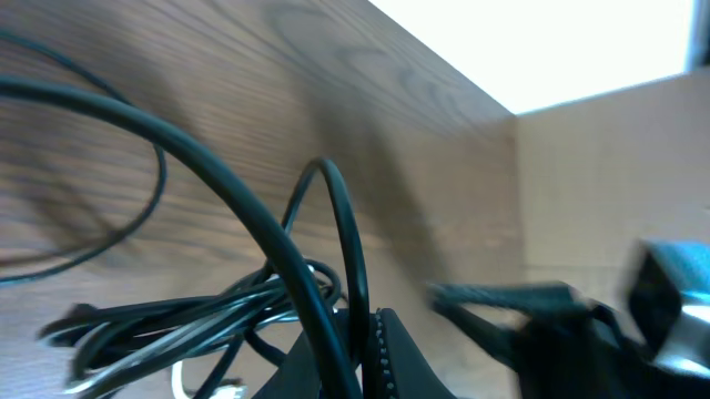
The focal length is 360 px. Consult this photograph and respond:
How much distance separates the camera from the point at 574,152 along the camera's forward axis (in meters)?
0.873

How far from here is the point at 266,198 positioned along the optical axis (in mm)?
342

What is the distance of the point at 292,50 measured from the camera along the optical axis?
384mm

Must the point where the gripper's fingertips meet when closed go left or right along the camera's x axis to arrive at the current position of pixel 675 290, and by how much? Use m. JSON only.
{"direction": "right", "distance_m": 0.130}

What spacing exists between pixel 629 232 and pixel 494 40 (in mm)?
538

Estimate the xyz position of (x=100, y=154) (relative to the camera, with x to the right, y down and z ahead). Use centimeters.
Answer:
(-17.4, -3.1, 24.2)

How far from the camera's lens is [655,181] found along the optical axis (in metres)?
0.771

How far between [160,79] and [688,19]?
0.778 m

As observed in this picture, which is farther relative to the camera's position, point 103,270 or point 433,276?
point 433,276

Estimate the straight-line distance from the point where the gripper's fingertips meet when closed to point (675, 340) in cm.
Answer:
14.4

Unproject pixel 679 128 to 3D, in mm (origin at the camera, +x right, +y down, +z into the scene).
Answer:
(677, -152, 751)

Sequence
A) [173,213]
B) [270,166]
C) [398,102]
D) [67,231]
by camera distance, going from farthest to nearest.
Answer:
[398,102]
[270,166]
[173,213]
[67,231]

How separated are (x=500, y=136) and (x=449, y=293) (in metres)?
0.763

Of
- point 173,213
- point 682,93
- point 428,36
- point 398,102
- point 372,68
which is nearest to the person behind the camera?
point 173,213

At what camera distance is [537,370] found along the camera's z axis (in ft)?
0.699

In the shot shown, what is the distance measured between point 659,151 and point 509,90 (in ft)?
1.115

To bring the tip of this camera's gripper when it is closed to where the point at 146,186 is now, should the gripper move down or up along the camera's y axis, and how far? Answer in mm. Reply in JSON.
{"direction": "up", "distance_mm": 43}

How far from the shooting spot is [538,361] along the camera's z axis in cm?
21.6

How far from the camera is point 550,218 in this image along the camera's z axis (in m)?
0.900

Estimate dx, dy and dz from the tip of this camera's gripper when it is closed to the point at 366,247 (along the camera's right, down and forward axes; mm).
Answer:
(12, 25, 352)

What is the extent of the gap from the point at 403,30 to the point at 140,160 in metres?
0.453

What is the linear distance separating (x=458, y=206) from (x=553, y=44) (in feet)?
1.097

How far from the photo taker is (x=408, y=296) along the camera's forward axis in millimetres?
509

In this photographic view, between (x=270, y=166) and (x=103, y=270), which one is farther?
(x=270, y=166)

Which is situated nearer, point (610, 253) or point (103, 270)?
point (103, 270)

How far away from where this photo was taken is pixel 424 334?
1.739ft

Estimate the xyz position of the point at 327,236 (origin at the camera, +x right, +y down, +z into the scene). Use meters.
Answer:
(-0.033, 0.040, 0.398)
